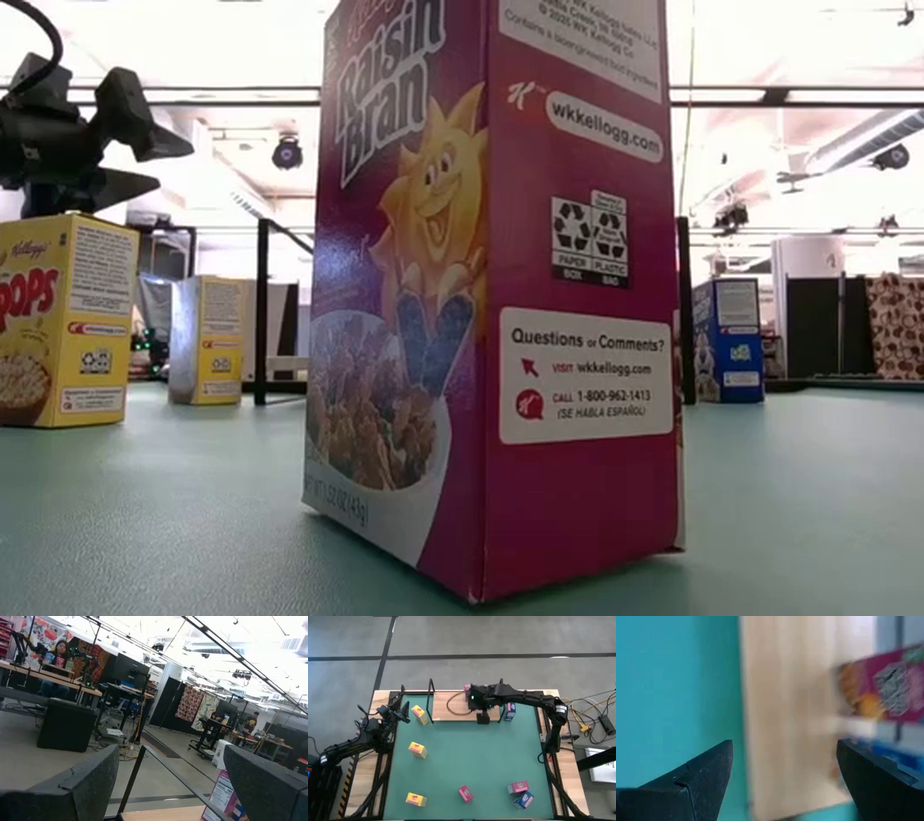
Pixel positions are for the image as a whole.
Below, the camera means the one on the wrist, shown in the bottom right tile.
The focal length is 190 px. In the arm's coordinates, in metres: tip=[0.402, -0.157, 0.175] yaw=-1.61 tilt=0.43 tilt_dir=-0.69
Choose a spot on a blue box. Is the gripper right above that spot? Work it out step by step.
Blue box: pixel (916, 762)
Where the gripper would land: (754, 732)
Gap right in the picture ≈ 0.119 m
Gap up in the picture ≈ -0.018 m
Picture right, in the arm's axes = (cos(yaw), sin(yaw)) = (cos(-1.61), sin(-1.61)) = (-0.039, -0.999)
Picture up, in the arm's axes = (-sin(yaw), cos(yaw)) = (0.999, -0.039)
Move = gap right × picture right + gap up × picture up = 0.119 × (-0.039, -0.999) + (-0.018) × (0.999, -0.039) = (-0.023, -0.118) m
New position = tip + move = (0.402, -0.157) + (-0.023, -0.118) = (0.379, -0.275) m
Length of the move = √((-0.023)² + (-0.118)²) = 0.120 m
Lined up (within 0.02 m)? 0.120 ≥ 0.02, so no
